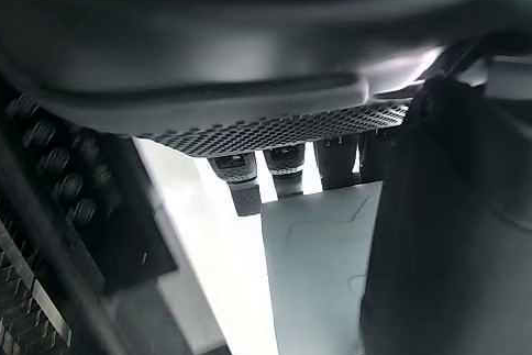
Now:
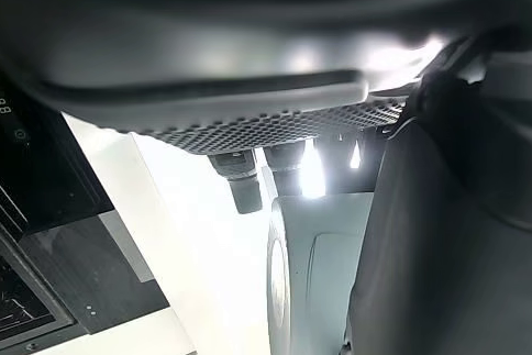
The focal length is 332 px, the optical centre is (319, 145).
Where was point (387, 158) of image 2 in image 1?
on the gripper
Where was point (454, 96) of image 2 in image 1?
on the gripper
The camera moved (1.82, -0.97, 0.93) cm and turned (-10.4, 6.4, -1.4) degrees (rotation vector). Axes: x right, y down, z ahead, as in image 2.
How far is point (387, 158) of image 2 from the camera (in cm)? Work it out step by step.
In image 1: it moves with the camera, so can't triangulate
Depth ≈ 7.4 cm
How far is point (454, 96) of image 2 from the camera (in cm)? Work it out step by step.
In image 1: it moves with the camera, so can't triangulate
Depth ≈ 6.0 cm
